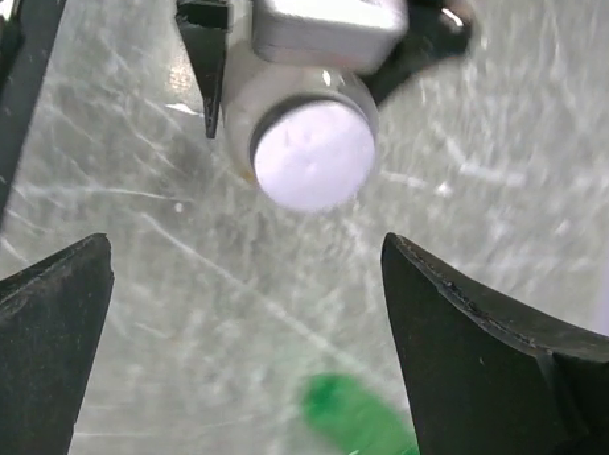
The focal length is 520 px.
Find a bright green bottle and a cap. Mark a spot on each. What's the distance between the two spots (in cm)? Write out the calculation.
Bright green bottle: pixel (342, 410), depth ≈ 52.1 cm
Cap: pixel (313, 156), depth ≈ 21.9 cm
Difference across the image ≈ 24.8 cm
Depth difference = 52.1 − 21.9 = 30.2 cm
Straight-line distance = √(difference across the image² + depth difference²) = √(24.8² + 30.2²) = 39.1 cm
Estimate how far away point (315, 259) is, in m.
0.511
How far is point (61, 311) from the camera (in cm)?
11.2
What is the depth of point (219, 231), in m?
0.474
